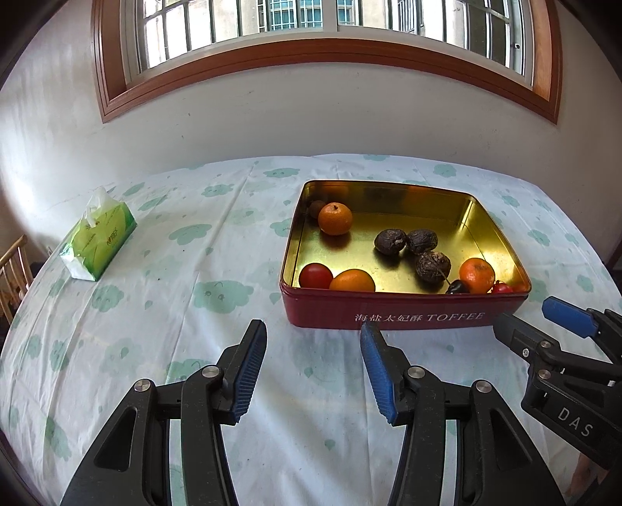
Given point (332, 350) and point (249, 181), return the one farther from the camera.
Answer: Point (249, 181).
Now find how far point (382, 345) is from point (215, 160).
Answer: 69.3 cm.
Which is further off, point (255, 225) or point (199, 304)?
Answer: Point (255, 225).
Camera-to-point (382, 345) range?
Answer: 9.4 cm.
